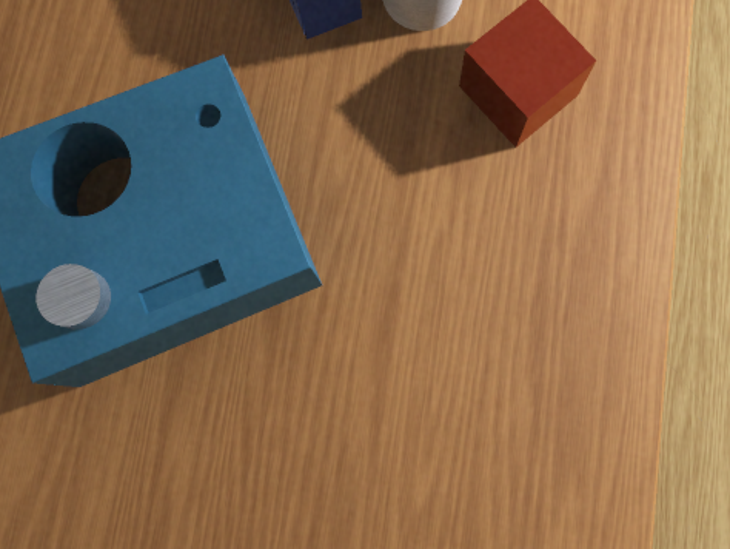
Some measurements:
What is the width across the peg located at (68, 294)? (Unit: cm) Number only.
2.9
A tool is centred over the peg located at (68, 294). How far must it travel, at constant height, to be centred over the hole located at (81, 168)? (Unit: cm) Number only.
6.6
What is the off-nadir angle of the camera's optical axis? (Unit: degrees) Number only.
10
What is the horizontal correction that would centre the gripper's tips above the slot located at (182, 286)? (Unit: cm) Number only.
13.7
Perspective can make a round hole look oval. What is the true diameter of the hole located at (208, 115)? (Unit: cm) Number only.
1.3
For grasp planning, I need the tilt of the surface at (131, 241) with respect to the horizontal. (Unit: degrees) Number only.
0
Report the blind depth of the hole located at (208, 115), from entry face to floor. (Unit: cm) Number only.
0.9
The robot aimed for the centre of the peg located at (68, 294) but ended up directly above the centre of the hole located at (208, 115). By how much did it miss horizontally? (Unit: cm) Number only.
11.0
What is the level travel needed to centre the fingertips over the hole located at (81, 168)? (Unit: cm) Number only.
21.6
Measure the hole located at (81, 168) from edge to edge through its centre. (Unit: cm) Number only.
4.9
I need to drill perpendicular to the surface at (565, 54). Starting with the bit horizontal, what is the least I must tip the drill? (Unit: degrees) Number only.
90
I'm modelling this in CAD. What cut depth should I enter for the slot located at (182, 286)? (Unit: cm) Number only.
0.6
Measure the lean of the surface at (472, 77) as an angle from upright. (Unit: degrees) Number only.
0
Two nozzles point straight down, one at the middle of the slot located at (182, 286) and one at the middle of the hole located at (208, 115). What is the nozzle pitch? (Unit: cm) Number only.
8.8
